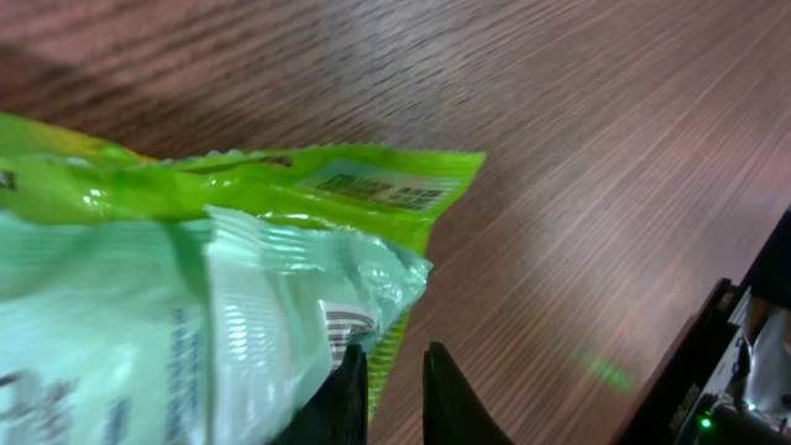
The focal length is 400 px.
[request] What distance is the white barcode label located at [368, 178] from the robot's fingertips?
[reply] 4cm
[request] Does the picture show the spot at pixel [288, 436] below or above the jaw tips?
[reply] below
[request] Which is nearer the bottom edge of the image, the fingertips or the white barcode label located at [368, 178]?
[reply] the fingertips
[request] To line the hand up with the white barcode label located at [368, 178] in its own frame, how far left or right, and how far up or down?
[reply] 1cm to the left, then 4cm up
